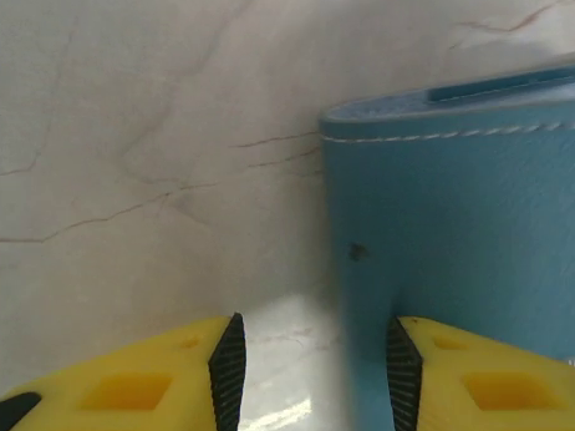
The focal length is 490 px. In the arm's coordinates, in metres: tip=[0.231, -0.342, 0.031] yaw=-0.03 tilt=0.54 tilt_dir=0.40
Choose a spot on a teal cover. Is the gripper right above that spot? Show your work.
Teal cover: at (520, 231)
Spot straight below the gripper: (287, 310)
Offset right in the image ≈ 0.032 m
Offset up in the image ≈ 0.022 m
Image right, in the arm's axes = (cos(yaw), sin(yaw)) = (cos(-0.03), sin(-0.03)) = (1.000, -0.030)
Image up, in the arm's axes = (-sin(yaw), cos(yaw)) = (0.030, 1.000)
Move = offset right × image right + offset up × image up = 0.032 × (1.000, -0.030) + 0.022 × (0.030, 1.000) = (0.033, 0.021) m
Target = tip + move = (0.231, -0.342) + (0.033, 0.021) = (0.264, -0.321) m
Length of the move = √(0.033² + 0.021²) = 0.039 m
Lined up (within 0.02 m)? 0.039 ≥ 0.02, so no
